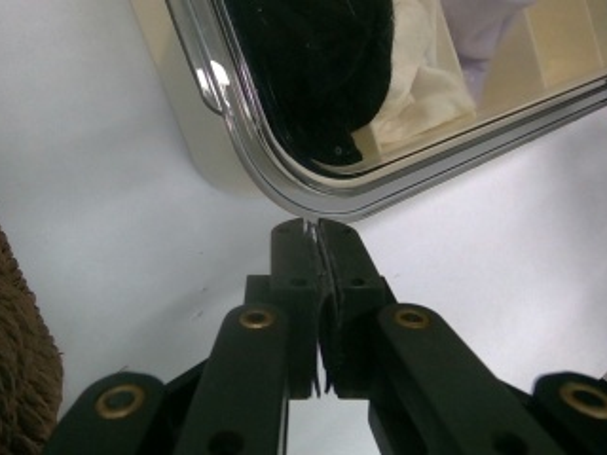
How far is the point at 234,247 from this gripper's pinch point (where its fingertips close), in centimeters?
7.1

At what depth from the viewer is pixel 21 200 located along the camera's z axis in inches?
5.43

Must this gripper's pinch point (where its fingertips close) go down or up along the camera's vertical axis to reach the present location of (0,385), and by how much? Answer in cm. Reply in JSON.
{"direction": "down", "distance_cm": 2.3}

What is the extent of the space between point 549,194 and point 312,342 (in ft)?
0.899

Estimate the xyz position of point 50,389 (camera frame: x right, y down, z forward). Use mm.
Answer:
(-74, 47, 114)

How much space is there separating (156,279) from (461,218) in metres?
0.178

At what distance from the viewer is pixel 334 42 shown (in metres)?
0.120

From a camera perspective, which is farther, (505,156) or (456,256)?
(505,156)

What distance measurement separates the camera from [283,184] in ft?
0.354

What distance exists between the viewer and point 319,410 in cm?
19.5

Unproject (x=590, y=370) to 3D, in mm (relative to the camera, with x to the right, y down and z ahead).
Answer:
(205, 103, 310)

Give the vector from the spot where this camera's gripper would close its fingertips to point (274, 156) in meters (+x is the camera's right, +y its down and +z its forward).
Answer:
(-0.008, -0.026, -0.009)

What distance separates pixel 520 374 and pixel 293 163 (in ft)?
0.791

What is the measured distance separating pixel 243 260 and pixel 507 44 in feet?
0.568

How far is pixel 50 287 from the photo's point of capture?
141 mm

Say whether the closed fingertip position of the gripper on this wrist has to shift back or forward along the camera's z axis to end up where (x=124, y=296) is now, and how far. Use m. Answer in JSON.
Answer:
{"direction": "forward", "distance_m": 0.040}

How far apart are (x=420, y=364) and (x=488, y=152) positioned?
9.5 centimetres

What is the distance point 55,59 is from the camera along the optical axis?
146 mm

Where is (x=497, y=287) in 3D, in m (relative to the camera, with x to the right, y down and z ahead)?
(0.119, 0.037, 0.263)

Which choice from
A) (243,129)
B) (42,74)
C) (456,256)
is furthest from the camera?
(456,256)

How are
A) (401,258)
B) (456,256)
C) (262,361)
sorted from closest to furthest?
(262,361) → (401,258) → (456,256)

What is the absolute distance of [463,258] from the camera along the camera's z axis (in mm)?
249

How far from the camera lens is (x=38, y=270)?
0.140 metres

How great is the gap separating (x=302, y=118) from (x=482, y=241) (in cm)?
18.4

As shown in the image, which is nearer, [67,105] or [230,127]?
[230,127]

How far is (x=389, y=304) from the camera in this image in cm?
8.0

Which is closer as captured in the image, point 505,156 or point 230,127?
point 230,127
